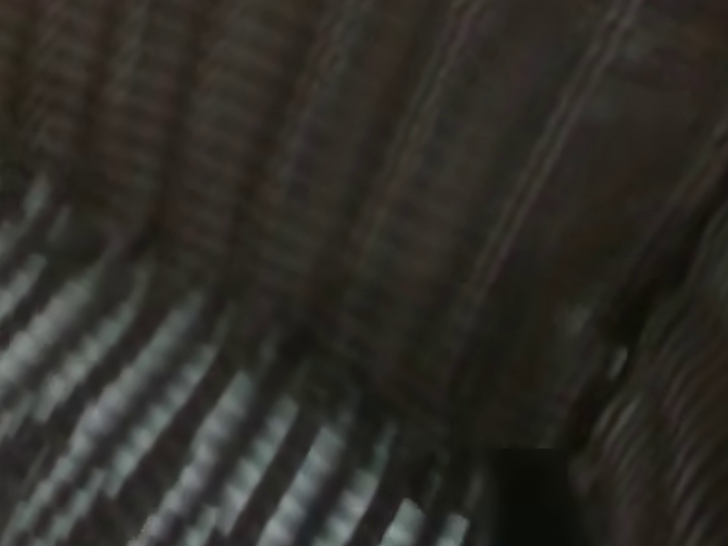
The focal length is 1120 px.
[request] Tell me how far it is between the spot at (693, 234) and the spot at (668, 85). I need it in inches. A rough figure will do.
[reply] 1 inch.
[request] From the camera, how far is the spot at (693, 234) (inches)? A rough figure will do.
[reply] 8 inches.
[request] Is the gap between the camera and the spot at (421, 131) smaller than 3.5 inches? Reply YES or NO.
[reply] NO.
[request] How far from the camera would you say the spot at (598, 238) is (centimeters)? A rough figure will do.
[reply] 21 centimeters.
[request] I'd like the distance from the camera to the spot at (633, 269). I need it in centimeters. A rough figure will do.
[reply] 20 centimeters.
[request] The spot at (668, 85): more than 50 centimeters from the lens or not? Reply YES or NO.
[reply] NO.
